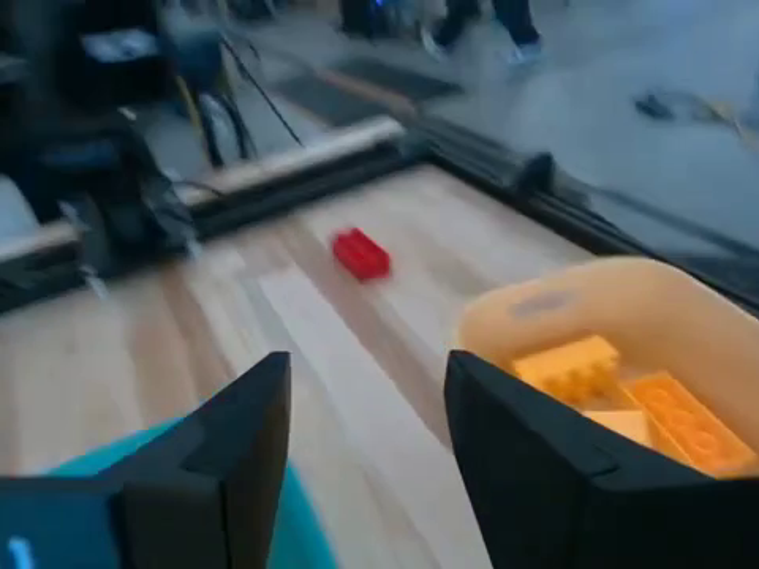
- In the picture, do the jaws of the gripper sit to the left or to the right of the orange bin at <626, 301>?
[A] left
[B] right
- [A] left
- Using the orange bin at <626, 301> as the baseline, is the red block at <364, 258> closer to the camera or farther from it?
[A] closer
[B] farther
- [B] farther
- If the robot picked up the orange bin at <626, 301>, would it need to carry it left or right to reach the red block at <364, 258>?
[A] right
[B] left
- [B] left
